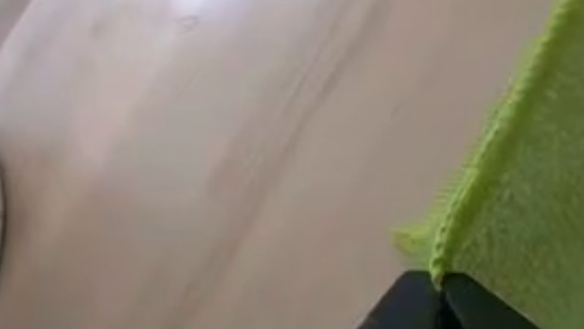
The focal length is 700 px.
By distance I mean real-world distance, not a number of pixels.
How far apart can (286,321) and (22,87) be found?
0.520 feet

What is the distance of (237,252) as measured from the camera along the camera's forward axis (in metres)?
0.219

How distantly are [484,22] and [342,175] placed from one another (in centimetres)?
6.2

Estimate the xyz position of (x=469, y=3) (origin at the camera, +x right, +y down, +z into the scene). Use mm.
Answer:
(54, -49, 206)

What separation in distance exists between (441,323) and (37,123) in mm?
231

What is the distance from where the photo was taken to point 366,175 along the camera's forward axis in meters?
0.205

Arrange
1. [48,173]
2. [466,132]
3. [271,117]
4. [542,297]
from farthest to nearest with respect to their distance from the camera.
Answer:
1. [48,173]
2. [271,117]
3. [466,132]
4. [542,297]

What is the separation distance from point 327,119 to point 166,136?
62mm

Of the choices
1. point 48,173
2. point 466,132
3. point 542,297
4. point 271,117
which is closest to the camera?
point 542,297

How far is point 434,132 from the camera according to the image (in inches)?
7.82

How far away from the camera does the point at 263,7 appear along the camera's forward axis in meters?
0.246

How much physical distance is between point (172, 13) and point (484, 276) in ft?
0.509

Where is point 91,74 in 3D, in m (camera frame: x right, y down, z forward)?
(-0.075, -0.034, 0.277)

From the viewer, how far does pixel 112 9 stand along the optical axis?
28.2cm

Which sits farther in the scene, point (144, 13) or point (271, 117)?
point (144, 13)

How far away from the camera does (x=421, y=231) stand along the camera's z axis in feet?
0.625

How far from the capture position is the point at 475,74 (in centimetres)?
19.8

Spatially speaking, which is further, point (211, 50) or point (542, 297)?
point (211, 50)

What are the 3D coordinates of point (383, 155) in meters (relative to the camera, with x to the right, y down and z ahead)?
(0.027, -0.002, 0.204)

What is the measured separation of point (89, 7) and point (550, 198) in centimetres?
20.0

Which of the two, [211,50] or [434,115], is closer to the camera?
[434,115]

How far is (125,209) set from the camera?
24.7 centimetres

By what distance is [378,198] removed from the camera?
0.658ft
